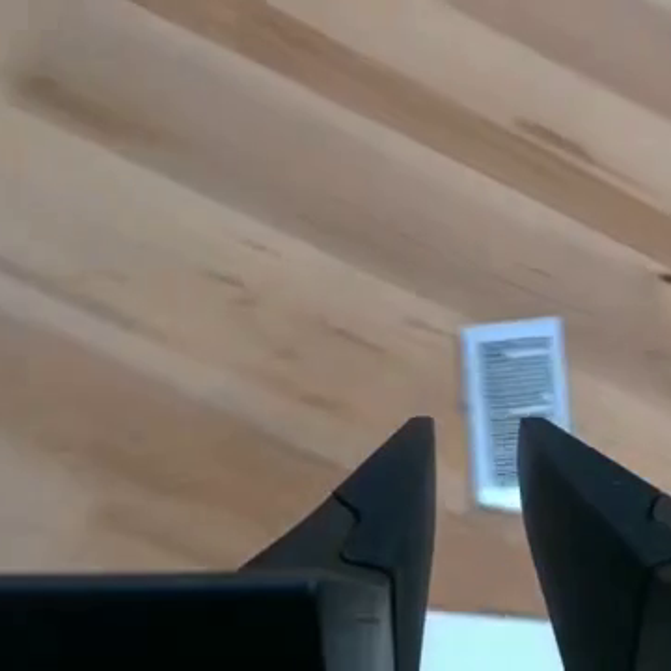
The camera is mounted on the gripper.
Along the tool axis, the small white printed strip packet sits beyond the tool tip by 8.4 cm.
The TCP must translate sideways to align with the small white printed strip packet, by 1.8 cm to the right.
